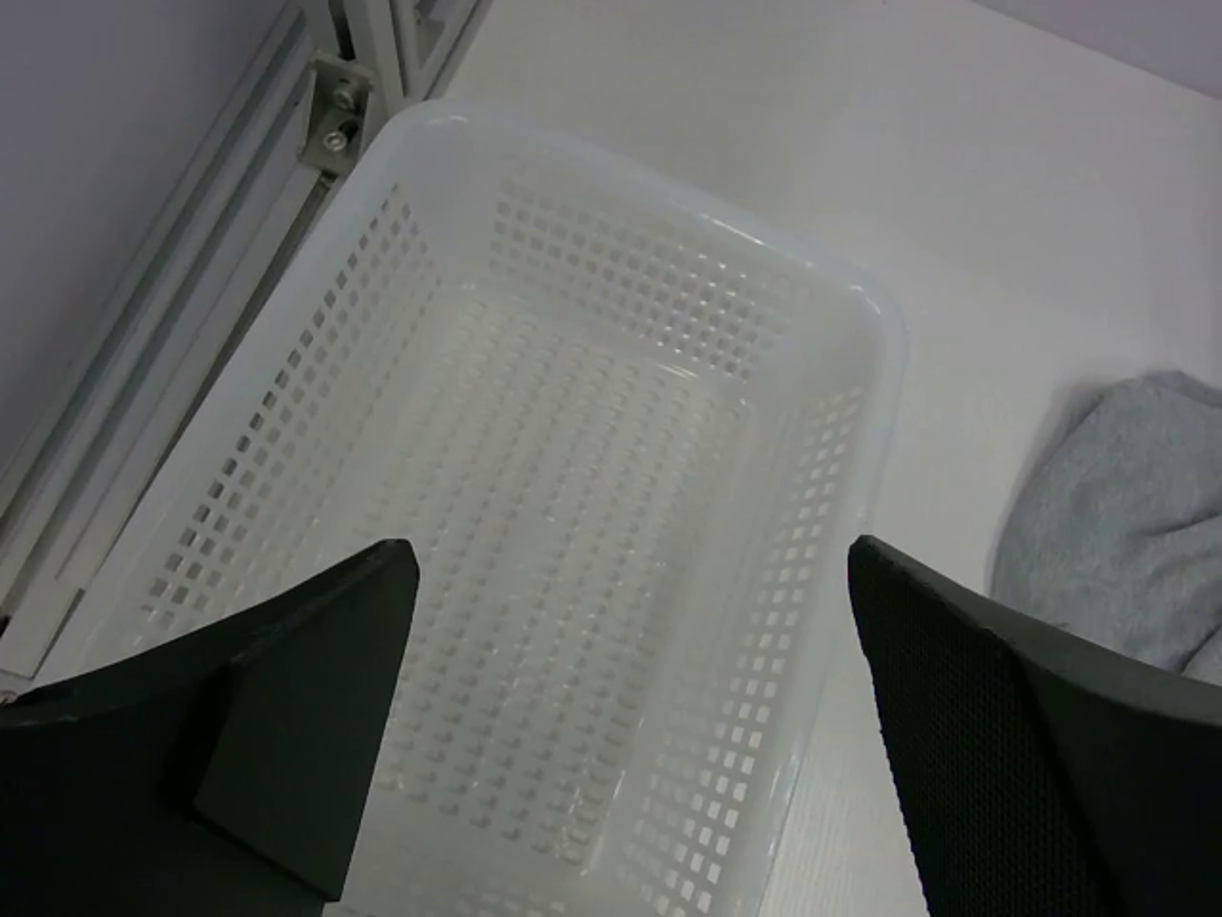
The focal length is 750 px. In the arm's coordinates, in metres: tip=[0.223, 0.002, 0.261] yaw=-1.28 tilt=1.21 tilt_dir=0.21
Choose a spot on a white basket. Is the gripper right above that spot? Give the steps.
White basket: pixel (879, 325)
Spot straight below the gripper: (539, 651)
Gap right in the image ≈ 0.148 m
Gap up in the image ≈ 0.143 m
Image right, in the arm's axes = (cos(yaw), sin(yaw)) = (cos(-1.28), sin(-1.28)) = (0.287, -0.958)
Image up, in the arm's axes = (-sin(yaw), cos(yaw)) = (0.958, 0.287)
Move = gap right * image right + gap up * image up = 0.148 * (0.287, -0.958) + 0.143 * (0.958, 0.287) = (0.179, -0.101) m
New position = tip + move = (0.223, 0.002) + (0.179, -0.101) = (0.402, -0.099) m
Distance to move = sqrt(0.179^2 + (-0.101)^2) = 0.206 m
Lined up (within 0.02 m)? 0.206 >= 0.02, so no
